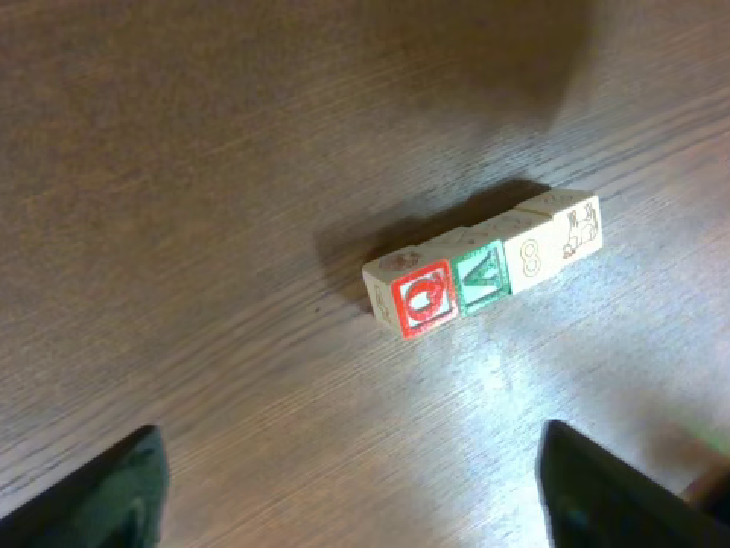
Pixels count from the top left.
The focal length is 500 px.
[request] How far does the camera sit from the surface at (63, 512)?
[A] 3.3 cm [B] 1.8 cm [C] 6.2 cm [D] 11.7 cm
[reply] C
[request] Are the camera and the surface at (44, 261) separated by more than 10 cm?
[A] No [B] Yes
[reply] B
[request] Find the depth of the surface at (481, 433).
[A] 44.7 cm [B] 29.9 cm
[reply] B
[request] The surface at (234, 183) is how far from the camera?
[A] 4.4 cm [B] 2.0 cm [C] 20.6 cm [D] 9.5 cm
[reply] C
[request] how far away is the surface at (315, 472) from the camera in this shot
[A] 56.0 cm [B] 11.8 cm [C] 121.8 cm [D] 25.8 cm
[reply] D
